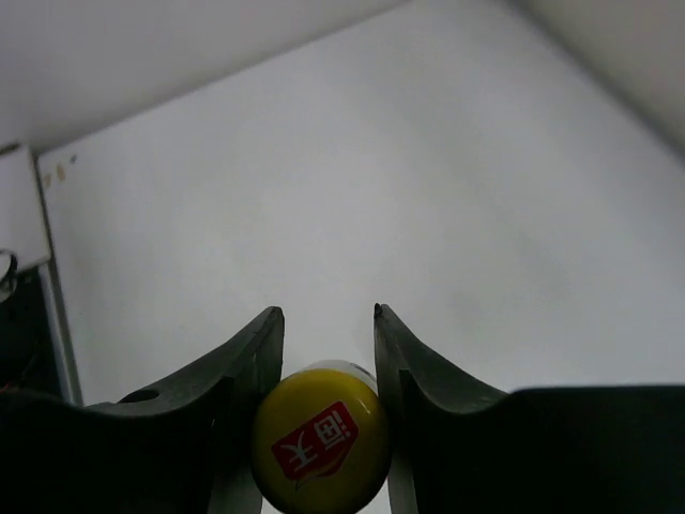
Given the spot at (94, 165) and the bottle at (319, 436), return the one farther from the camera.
the spot at (94, 165)

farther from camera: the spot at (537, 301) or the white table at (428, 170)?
the white table at (428, 170)

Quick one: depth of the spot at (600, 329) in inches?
approx. 15.9 inches

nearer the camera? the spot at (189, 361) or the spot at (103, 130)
the spot at (189, 361)

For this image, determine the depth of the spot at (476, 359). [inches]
approx. 15.9 inches

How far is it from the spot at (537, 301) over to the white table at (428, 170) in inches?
approx. 7.5 inches

